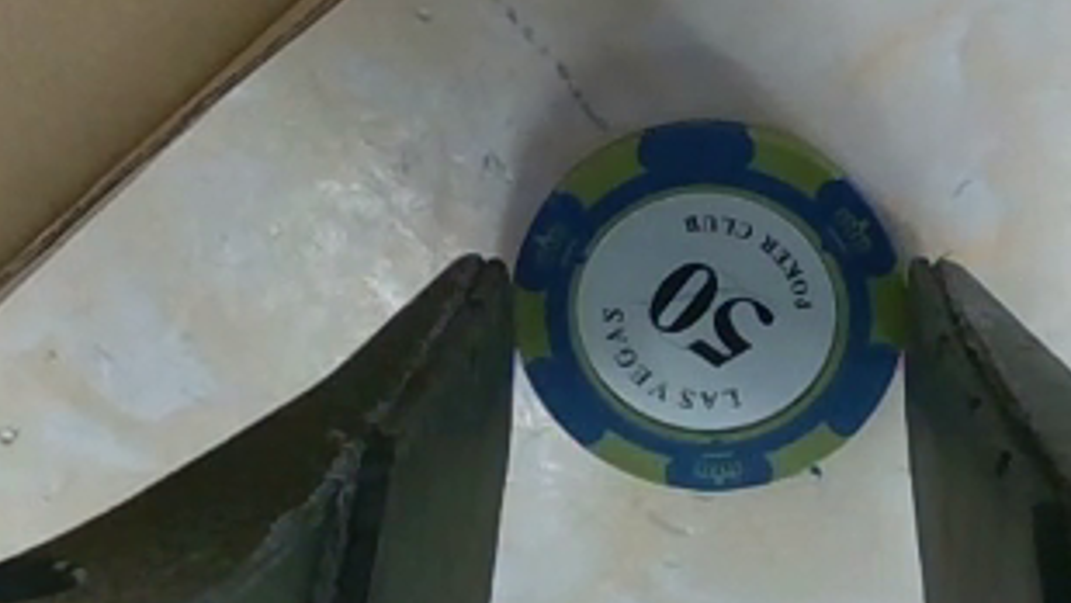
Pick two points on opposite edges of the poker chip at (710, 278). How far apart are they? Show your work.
Actual span ~ 3.8 cm
Opposite edges: (710, 123), (710, 490)
Span in pixels = 490 - 123 = 367 px
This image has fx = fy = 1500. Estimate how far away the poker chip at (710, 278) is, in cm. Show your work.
Distance = focal length * actual span / span in pixels = 1500 * 3.8 / 367 = 15.5 cm
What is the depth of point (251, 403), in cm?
16.5
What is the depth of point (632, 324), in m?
0.150
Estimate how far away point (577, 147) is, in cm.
15.3
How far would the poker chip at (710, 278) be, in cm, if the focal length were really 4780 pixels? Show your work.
Distance = focal length * actual span / span in pixels = 4780 * 3.8 / 367 = 49.5 cm
